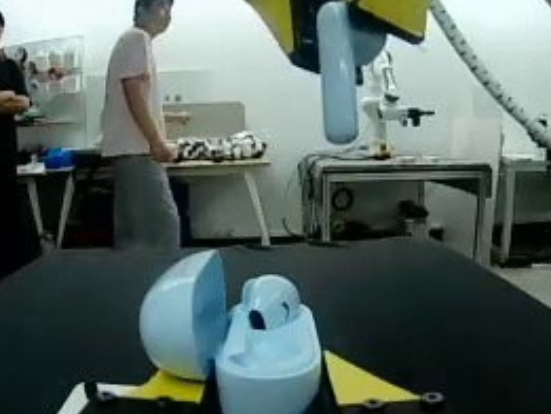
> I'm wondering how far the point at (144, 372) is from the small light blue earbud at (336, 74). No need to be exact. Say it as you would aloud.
thirty-three centimetres
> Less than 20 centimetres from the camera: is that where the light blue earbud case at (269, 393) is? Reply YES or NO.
YES
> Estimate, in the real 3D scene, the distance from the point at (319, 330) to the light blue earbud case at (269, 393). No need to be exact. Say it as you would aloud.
thirty-six centimetres
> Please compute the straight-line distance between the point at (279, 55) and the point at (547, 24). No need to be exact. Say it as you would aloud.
two hundred thirty centimetres
